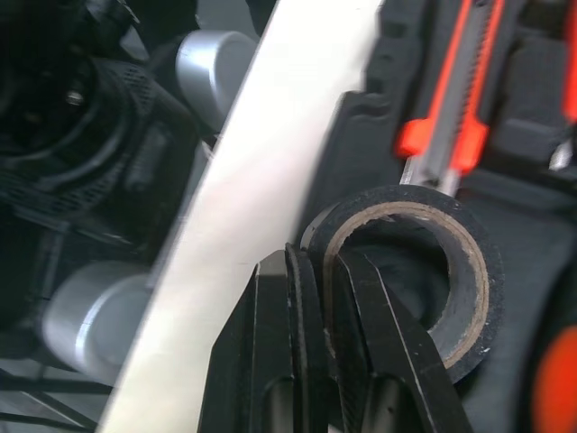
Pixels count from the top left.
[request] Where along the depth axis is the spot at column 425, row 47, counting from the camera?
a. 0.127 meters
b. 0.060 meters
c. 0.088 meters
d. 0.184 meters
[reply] a
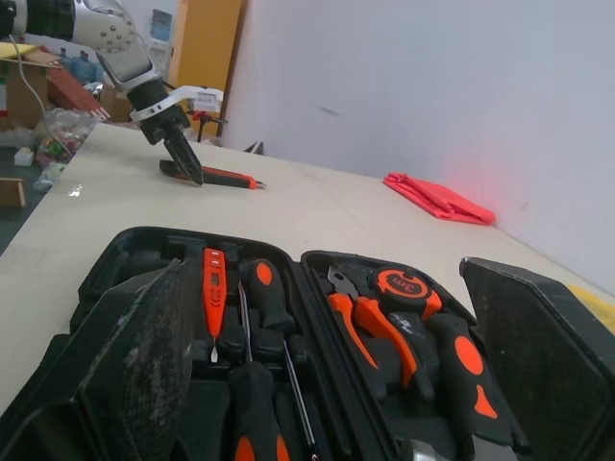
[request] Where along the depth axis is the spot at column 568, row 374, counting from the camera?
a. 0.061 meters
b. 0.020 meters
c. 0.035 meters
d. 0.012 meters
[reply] a
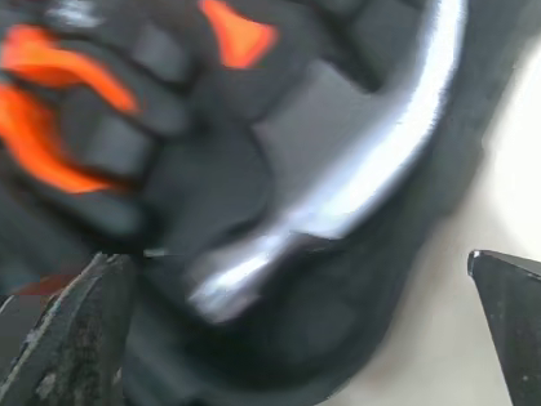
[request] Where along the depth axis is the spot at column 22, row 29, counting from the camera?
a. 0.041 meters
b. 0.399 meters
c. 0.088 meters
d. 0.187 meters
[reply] d
